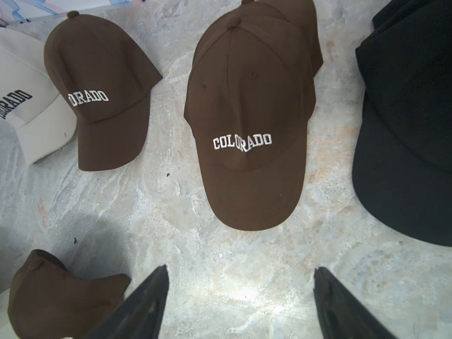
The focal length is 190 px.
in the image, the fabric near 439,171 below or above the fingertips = above
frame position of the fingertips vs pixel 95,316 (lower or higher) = higher
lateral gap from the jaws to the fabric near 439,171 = right: 213 mm
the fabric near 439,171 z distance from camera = 208 mm
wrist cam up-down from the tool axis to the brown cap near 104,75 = up: 78 mm
